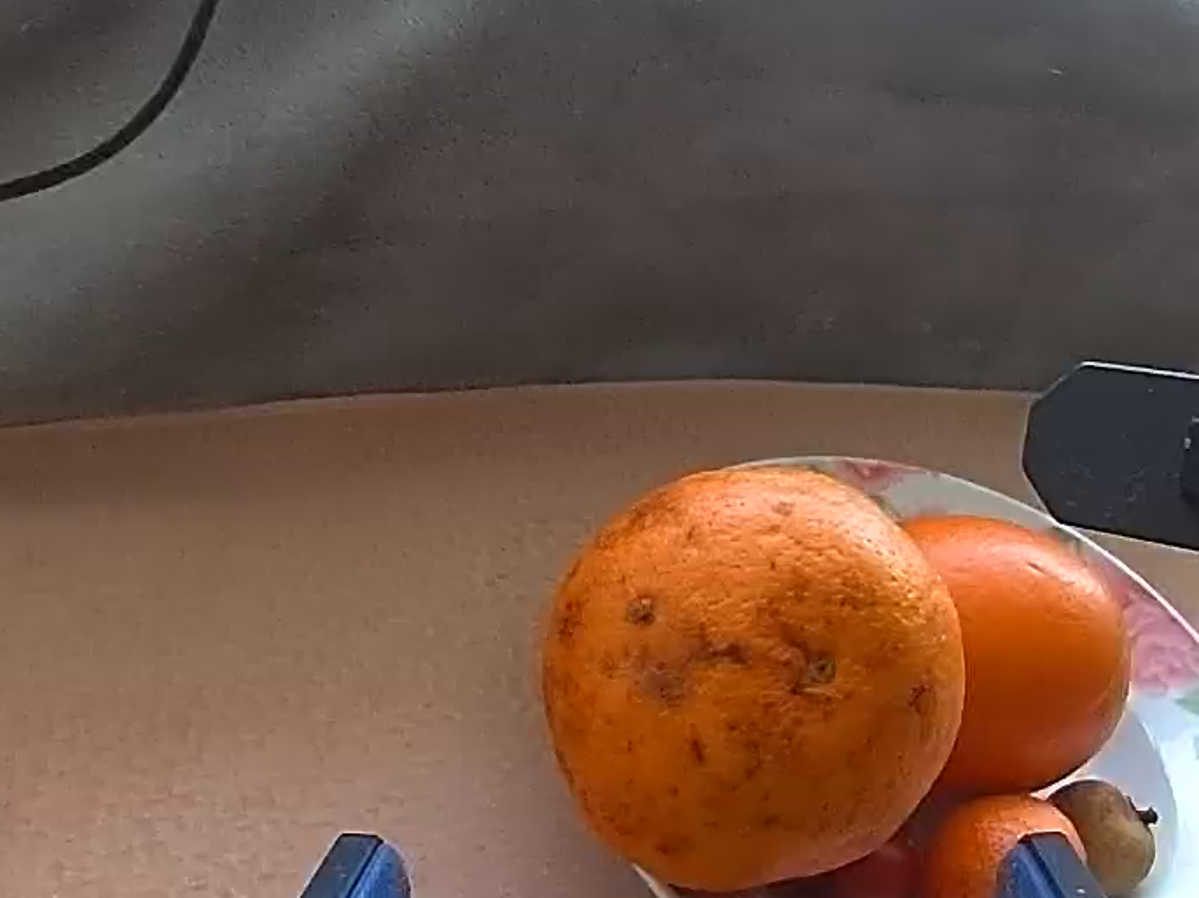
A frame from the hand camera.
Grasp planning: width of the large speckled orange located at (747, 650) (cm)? That'd be about 7 centimetres.
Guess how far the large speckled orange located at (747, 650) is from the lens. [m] The camera is 0.16 metres from the large speckled orange located at (747, 650).
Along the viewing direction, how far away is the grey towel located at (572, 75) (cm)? Its depth is about 24 centimetres.
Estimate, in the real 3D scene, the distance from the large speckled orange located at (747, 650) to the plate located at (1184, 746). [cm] I'd say 16 centimetres.
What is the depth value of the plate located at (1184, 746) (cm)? Close to 26 centimetres.
